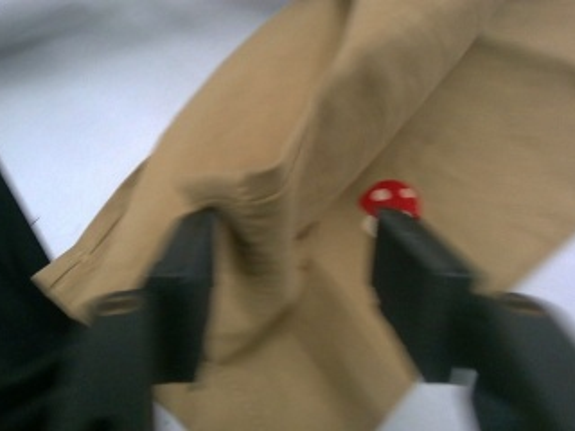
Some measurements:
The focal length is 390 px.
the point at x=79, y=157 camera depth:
19 cm.
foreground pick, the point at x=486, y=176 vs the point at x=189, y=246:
The point at x=189, y=246.
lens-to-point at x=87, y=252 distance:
17 cm.
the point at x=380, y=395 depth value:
13 cm.
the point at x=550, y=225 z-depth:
15 cm.
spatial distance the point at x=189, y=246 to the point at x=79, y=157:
15 cm.
